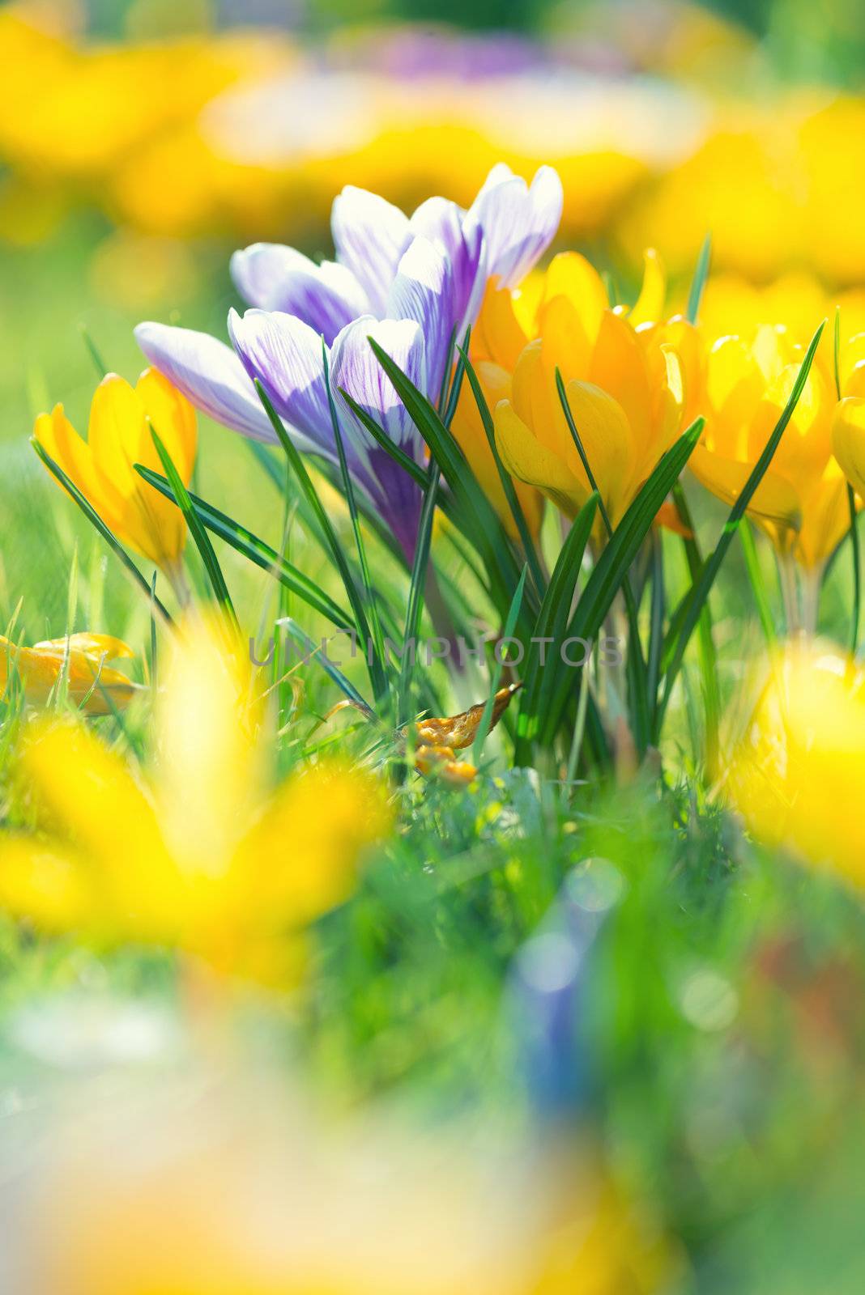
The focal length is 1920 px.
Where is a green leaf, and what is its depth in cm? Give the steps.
Position in the image: (729, 530)
Opposite edges: (655, 740), (823, 324)
Apparent span = sqrt((823 - 655)**2 + (740 - 324)**2) = 449 px
True span ~ 6.8 cm
Distance = focal length * true span / apparent span = 1920 * 6.8 / 449 = 29.1 cm
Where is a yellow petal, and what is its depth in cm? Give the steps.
Position in the image: (105, 826)
Opposite edges: (43, 723), (170, 936)
Apparent span = sqrt((170 - 43)**2 + (936 - 723)**2) = 248 px
True span ~ 3.2 cm
Distance = focal length * true span / apparent span = 1920 * 3.2 / 248 = 24.8 cm
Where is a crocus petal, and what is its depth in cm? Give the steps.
Position in the image: (387, 414)
Opposite edges: (369, 316), (408, 560)
Apparent span = sqrt((408 - 369)**2 + (560 - 316)**2) = 247 px
True span ~ 3.7 cm
Distance = focal length * true span / apparent span = 1920 * 3.7 / 247 = 28.8 cm
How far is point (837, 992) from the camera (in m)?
0.231
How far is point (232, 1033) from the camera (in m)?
0.233
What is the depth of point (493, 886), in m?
0.268
